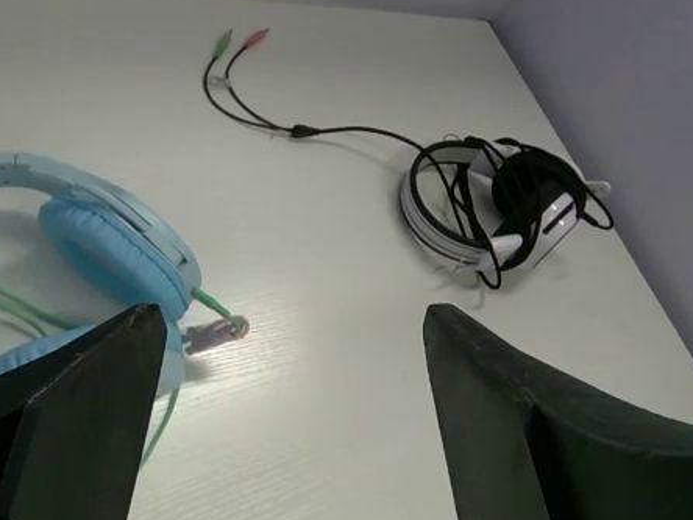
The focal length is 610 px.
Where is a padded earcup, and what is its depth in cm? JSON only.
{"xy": [114, 258], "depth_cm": 38.2}
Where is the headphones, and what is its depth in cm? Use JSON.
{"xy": [540, 199], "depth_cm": 59.8}
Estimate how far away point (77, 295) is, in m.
0.443
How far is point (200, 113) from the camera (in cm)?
57.8
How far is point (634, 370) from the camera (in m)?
0.673
